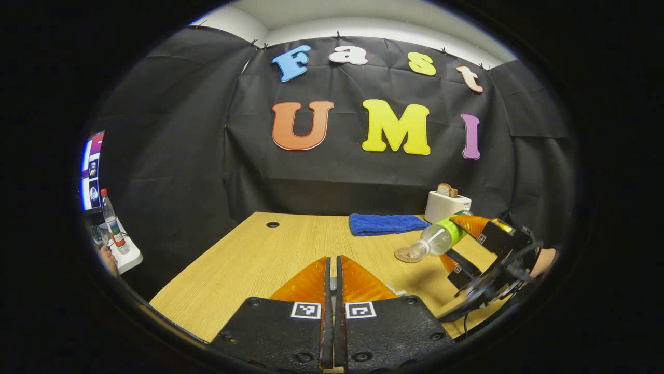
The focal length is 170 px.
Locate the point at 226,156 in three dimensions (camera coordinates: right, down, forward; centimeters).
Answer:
(-54.2, -20.8, 71.6)

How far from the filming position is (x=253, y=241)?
471 mm

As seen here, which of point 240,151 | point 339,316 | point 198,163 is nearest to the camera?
point 339,316

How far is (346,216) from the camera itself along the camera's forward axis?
742mm

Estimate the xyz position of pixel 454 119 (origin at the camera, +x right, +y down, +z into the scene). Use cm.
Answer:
(65.5, -43.3, 61.8)

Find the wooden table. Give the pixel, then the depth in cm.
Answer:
[249, 259], 36.8 cm

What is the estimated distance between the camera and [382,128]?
0.681 m

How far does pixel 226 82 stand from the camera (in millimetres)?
590

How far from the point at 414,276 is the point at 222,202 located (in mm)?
894

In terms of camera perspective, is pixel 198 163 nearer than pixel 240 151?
Yes

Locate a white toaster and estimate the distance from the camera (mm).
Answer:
(445, 206), 531 mm

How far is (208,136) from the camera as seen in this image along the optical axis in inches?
23.85

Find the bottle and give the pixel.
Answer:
[440,237]

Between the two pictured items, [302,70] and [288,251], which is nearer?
[288,251]

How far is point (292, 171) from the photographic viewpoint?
0.729 metres

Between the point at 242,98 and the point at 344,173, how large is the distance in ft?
2.392

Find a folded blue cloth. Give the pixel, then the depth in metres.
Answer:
[386, 224], 0.584 metres

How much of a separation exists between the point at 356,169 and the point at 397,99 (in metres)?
0.463

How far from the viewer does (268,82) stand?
69.0 cm

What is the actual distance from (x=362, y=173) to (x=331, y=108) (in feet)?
1.268

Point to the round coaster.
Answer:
(407, 255)

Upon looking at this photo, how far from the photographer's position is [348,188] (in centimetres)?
71.8
